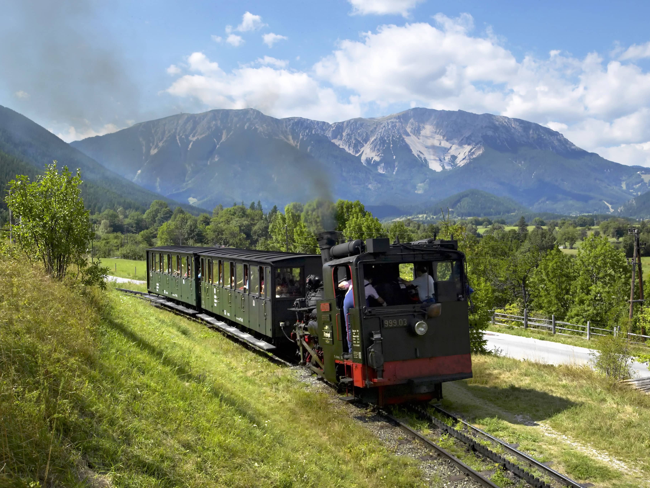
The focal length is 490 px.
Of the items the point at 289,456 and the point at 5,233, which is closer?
the point at 289,456

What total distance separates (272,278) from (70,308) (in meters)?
6.50

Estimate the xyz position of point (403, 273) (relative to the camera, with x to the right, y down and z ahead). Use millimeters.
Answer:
(1539, 575, 9531)

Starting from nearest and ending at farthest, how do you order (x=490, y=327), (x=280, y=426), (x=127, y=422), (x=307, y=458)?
(x=127, y=422) → (x=307, y=458) → (x=280, y=426) → (x=490, y=327)

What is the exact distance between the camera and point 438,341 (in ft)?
30.0

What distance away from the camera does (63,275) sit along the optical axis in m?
10.9

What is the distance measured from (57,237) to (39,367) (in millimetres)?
6106

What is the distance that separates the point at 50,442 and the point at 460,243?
5324 centimetres

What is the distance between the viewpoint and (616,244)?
197 feet

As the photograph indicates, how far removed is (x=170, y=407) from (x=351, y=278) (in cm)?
407

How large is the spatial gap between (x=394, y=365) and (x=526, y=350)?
1949cm

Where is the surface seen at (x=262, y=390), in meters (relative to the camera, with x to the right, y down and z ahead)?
(-1.33, 3.13, 10.43)

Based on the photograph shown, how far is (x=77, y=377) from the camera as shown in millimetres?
5808

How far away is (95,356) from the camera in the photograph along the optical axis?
663 centimetres

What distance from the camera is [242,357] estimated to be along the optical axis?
46.5ft

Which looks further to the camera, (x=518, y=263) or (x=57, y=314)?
(x=518, y=263)

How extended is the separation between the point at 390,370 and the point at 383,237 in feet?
8.11

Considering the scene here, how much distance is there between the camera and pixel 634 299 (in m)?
39.2

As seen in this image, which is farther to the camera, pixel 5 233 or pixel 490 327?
pixel 490 327

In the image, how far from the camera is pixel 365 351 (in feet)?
28.6

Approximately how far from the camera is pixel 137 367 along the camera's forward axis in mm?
7323

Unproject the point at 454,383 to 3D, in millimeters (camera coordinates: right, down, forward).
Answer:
(3178, 3408, 11969)

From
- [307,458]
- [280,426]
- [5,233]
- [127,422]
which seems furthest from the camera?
[5,233]
